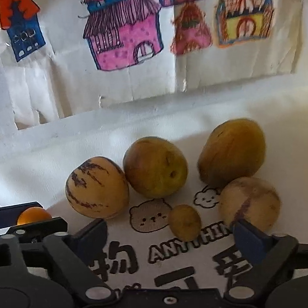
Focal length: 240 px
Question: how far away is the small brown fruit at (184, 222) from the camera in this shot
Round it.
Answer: 18 cm

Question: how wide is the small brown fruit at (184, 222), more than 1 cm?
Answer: yes

